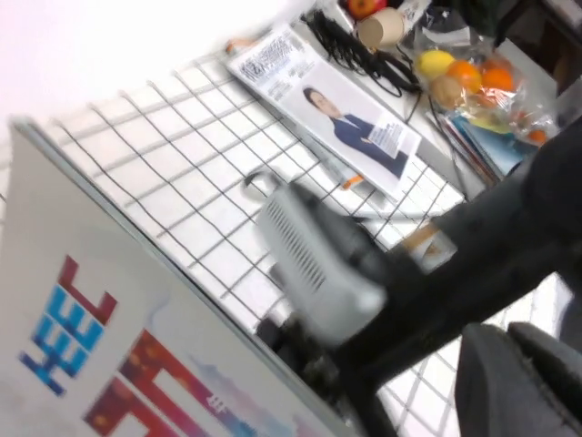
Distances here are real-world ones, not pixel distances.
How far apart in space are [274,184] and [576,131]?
1.486ft

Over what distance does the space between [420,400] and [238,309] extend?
20.9 centimetres

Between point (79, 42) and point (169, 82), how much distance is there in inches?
10.46

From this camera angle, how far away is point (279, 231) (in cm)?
23.1

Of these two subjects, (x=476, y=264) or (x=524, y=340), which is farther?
(x=476, y=264)

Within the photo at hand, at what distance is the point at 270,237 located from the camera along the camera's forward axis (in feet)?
0.77

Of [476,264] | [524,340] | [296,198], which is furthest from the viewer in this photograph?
[476,264]

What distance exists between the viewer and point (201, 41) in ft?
2.25

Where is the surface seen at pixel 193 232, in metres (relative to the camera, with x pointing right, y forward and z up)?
(-0.097, 0.563, -0.007)

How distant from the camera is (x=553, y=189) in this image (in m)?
0.26

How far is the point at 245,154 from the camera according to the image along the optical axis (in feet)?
2.27

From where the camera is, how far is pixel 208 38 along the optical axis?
70.1 cm

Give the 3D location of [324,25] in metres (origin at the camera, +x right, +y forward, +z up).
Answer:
(0.064, 0.964, 0.349)

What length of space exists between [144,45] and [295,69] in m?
0.35

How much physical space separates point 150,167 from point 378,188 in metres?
0.33

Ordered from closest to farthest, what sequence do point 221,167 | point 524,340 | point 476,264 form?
point 524,340 → point 476,264 → point 221,167

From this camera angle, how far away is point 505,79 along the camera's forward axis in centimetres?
101.5

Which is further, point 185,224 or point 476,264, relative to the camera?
point 185,224

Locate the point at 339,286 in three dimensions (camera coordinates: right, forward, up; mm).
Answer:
(20, 211, -23)

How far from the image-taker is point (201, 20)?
0.64m

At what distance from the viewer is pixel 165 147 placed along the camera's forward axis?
625mm

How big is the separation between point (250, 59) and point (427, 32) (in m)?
0.41

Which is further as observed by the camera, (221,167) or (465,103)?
(465,103)
